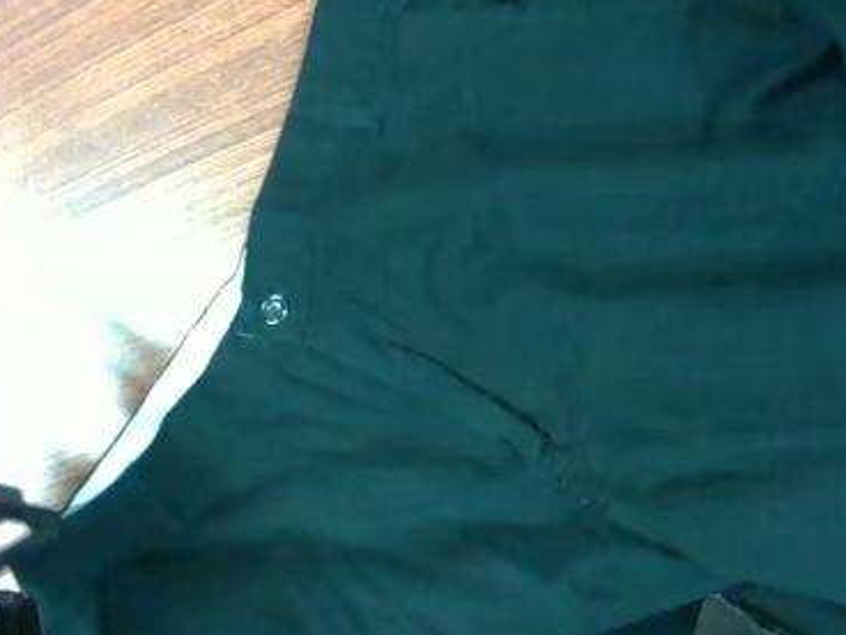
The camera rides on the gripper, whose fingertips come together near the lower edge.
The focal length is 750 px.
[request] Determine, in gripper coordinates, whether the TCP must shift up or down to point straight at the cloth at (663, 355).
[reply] down
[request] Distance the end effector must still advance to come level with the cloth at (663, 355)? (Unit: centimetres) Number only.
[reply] 21.6
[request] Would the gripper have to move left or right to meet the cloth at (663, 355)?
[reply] right
